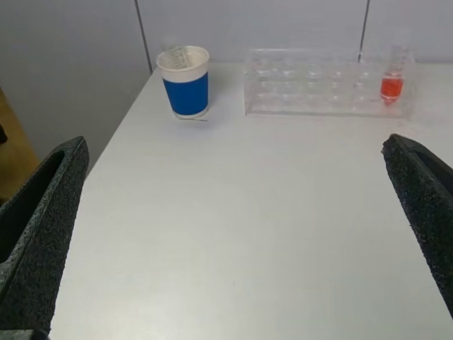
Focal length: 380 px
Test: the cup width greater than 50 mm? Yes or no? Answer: yes
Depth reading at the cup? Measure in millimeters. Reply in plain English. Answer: Approximately 552 mm.
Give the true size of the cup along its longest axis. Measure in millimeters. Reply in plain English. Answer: Roughly 110 mm.
